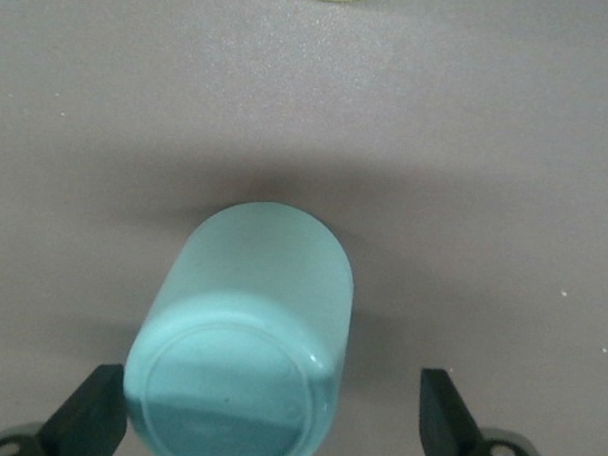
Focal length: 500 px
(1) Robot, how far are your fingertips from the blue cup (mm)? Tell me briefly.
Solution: From the end effector fingertips to the blue cup it is 44 mm.
